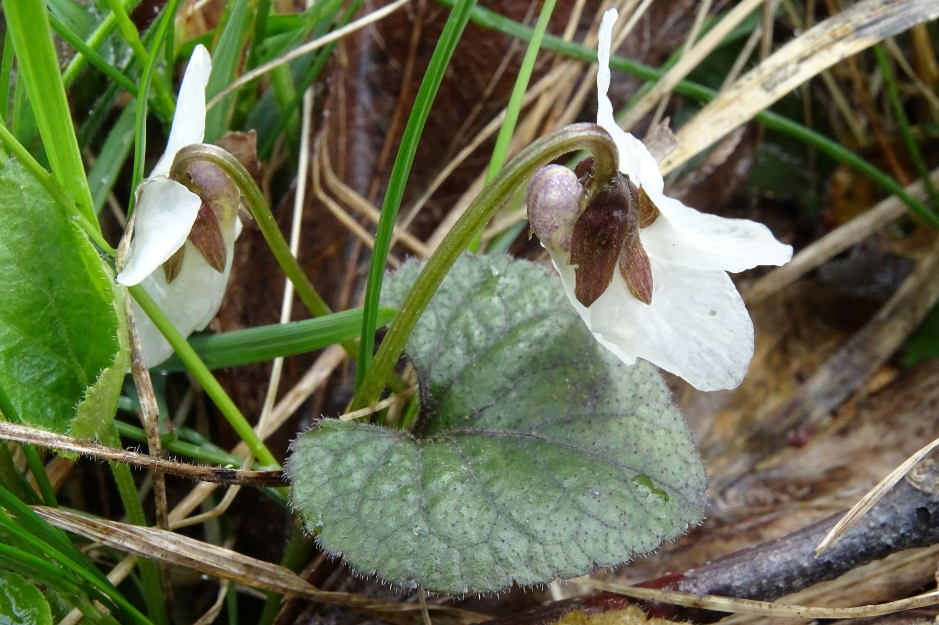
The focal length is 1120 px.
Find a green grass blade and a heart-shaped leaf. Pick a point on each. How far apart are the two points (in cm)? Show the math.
Green grass blade: at (275, 340), depth ~ 7.7 cm
Heart-shaped leaf: at (502, 447), depth ~ 7.1 cm
Offset across the image ~ 1.7 cm
Depth offset = 7.7 - 7.1 = 0.6 cm
Total distance = sqrt(offset across the image**2 + depth offset**2) = sqrt(1.7**2 + 0.6**2) = 1.8 cm
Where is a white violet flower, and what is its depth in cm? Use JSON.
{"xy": [652, 260], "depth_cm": 6.8}
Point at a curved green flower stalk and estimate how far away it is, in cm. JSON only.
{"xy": [474, 225], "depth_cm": 6.6}
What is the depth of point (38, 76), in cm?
6.4
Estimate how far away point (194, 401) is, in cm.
8.6
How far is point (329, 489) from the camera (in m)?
0.066
